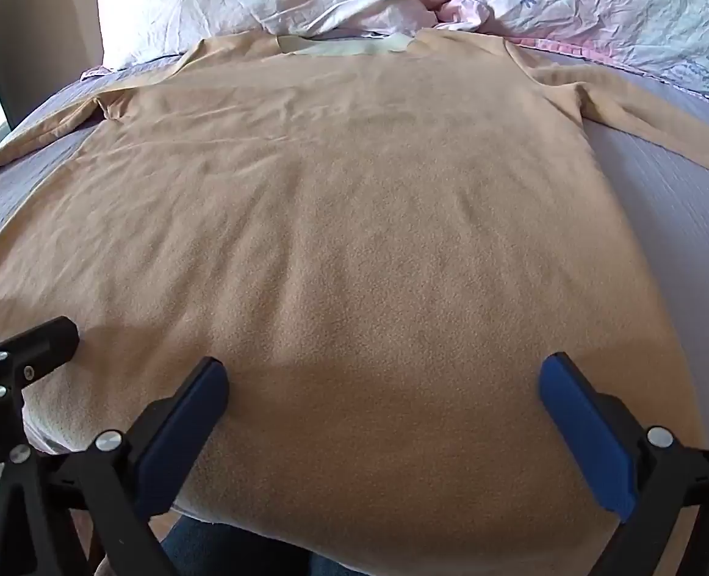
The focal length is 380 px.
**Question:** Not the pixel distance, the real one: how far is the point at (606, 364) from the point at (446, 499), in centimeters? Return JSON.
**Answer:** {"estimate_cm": 6.5}

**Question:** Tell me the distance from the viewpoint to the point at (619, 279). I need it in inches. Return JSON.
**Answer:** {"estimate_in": 4.6}

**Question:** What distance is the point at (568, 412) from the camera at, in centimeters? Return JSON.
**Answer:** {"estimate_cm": 8.1}

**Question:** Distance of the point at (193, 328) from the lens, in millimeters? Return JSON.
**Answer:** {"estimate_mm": 120}

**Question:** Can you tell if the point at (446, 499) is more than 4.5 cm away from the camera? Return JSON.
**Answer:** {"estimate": true}

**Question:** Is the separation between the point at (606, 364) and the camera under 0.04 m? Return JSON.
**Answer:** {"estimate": false}

